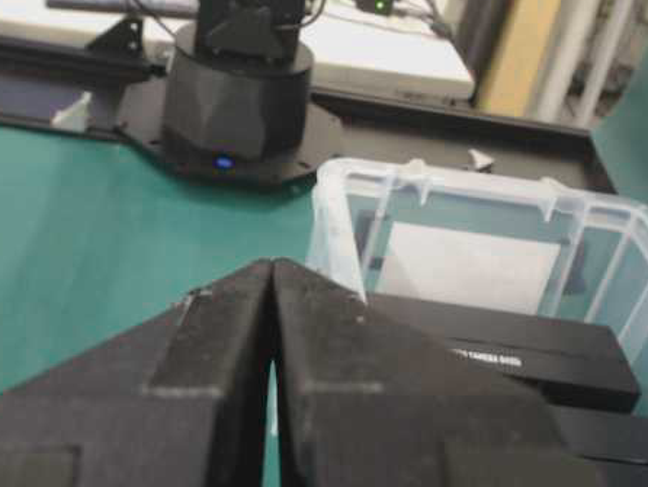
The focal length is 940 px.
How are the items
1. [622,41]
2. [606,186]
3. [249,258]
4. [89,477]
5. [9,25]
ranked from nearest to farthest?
[89,477] < [249,258] < [606,186] < [9,25] < [622,41]

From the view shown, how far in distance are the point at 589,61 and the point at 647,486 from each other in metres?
2.733

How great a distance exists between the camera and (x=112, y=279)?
0.645m

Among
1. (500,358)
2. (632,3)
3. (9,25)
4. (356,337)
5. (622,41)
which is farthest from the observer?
(622,41)

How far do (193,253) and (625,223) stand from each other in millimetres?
306

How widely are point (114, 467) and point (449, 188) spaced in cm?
44.3

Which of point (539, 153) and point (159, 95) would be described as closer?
point (159, 95)

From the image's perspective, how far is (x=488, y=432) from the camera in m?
0.082

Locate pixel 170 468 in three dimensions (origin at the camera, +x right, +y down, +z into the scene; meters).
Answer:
(-0.013, 0.019, 0.079)

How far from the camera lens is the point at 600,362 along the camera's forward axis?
1.570ft

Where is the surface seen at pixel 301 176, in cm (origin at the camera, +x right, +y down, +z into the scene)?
(-1.9, -5.6, 79.6)

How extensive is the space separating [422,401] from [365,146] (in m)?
0.824

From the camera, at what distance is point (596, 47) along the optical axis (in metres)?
2.943

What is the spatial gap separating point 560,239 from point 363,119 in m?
0.449

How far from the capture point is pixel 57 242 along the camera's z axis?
0.670 m

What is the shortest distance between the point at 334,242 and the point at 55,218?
320mm

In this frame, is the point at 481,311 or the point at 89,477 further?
the point at 481,311

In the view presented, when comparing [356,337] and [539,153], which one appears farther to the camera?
[539,153]

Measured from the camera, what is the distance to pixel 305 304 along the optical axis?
12.5 cm

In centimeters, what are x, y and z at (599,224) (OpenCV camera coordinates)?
(15.3, -1.1, 53.4)

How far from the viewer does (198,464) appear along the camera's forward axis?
0.270 ft

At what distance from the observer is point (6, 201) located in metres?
0.704

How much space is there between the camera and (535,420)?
84 mm
